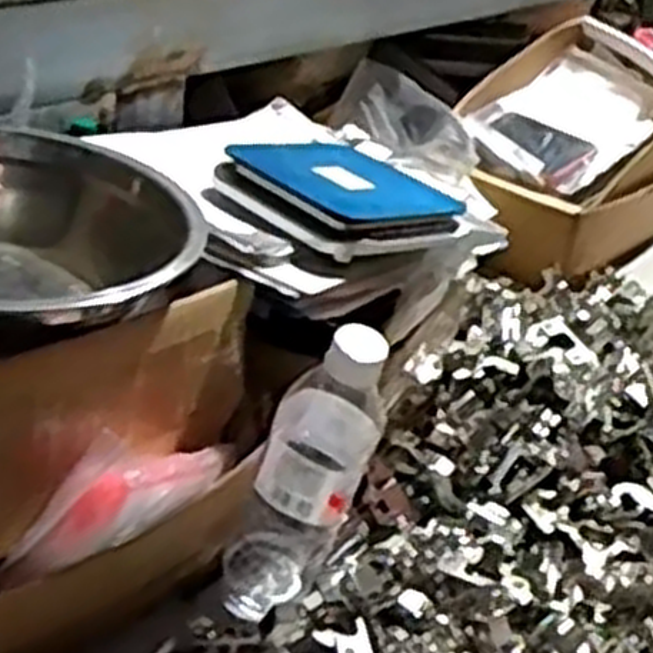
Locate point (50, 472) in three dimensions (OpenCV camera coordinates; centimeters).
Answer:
(-15.0, 7.9, 60.5)

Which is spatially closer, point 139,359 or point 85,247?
point 139,359

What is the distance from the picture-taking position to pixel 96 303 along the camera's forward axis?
576 millimetres

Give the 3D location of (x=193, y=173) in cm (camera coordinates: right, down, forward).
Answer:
(-11.1, -12.8, 92.5)

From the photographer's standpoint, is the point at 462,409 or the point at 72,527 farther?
the point at 462,409

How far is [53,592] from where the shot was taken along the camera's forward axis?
62.2 cm

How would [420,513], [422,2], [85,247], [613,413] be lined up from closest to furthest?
[85,247]
[420,513]
[613,413]
[422,2]

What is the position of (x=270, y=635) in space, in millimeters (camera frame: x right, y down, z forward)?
(-36, 196, 727)

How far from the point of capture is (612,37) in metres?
1.33

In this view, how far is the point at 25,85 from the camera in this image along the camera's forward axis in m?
0.79

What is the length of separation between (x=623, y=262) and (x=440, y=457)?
54.8 centimetres

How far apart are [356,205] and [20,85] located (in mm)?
273

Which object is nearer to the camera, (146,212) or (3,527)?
(3,527)

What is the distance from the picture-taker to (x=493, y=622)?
0.73 meters

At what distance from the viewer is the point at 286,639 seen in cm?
73.4

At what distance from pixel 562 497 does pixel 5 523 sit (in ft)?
1.51

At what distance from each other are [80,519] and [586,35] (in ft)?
3.20

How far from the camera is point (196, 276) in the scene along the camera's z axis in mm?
677

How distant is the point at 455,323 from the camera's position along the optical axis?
3.637ft

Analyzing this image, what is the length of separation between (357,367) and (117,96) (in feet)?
1.24

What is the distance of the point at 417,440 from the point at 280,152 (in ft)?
0.83

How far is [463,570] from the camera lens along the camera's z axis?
0.78 metres

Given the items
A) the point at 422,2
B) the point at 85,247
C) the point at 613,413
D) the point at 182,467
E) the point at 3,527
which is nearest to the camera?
the point at 3,527
